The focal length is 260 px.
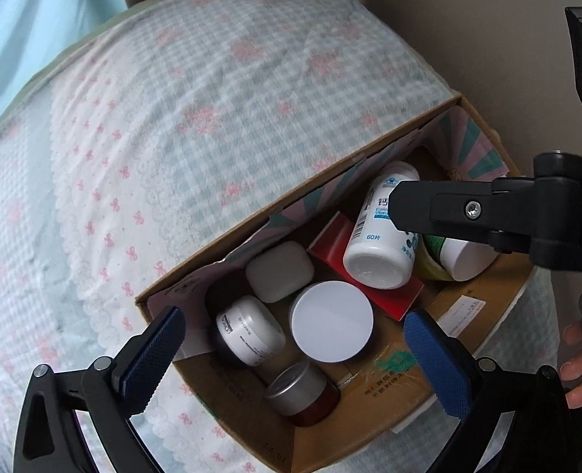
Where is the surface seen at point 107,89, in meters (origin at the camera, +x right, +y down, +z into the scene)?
(-0.272, -0.216, 0.267)

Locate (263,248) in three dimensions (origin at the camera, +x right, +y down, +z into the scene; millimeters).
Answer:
(-23, 10, 221)

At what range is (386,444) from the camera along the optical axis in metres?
0.212

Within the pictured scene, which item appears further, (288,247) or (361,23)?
(361,23)

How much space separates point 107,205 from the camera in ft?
0.806

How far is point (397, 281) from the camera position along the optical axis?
167 millimetres

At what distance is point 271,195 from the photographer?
25.7 centimetres

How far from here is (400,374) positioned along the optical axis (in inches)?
6.86

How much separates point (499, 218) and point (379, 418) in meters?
0.163

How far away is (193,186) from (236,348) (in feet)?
0.538

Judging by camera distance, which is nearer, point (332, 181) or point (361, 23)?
point (332, 181)

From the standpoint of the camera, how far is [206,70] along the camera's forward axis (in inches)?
10.83

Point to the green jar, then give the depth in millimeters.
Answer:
[460,255], 173 millimeters

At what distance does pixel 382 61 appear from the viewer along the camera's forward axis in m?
0.288

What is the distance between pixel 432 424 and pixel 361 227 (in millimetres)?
260

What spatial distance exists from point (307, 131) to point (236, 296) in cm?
18.6

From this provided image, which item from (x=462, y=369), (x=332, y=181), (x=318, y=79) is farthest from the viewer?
(x=318, y=79)

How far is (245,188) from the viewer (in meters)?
0.256
